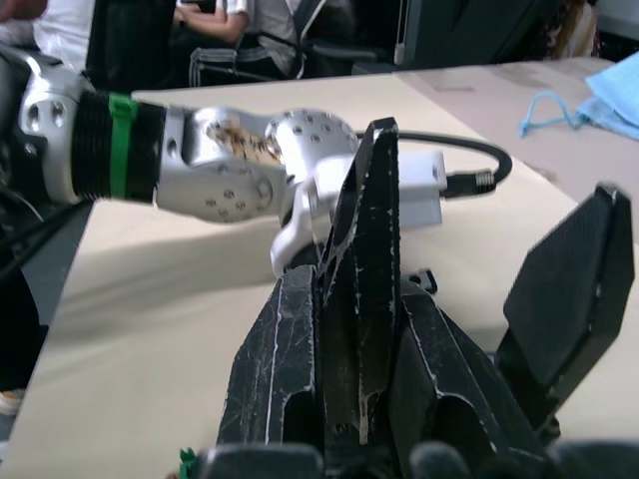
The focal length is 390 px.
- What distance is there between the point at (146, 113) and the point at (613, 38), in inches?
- 40.4 in
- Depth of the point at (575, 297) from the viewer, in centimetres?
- 8.9 cm
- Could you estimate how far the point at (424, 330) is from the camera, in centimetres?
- 6.7 cm
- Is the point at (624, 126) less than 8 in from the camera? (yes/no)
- no
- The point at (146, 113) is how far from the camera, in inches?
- 7.8 in
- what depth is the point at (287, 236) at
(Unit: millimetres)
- 191 mm
